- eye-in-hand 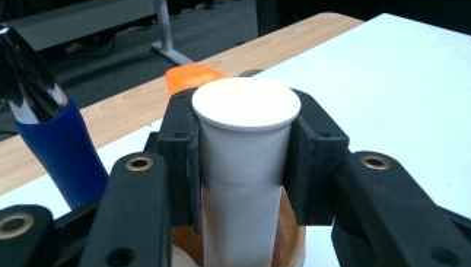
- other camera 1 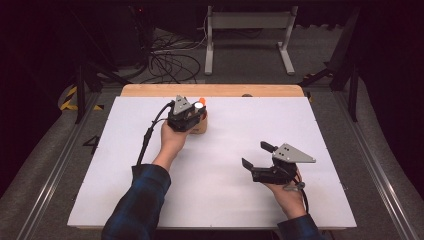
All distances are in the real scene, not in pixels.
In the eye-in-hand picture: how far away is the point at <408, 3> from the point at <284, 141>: Taking depth into account, the point at <284, 141> and the point at <408, 3> are 38.9 in apart.
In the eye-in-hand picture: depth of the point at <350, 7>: The scene depth at the point at <350, 7> is 41.4 in.
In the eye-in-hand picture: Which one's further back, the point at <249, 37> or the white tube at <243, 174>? For the point at <249, 37> versus the white tube at <243, 174>, the deeper object is the point at <249, 37>.
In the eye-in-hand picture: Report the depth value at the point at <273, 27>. Seen from the camera, the point at <273, 27> lies at a depth of 54.5 in.
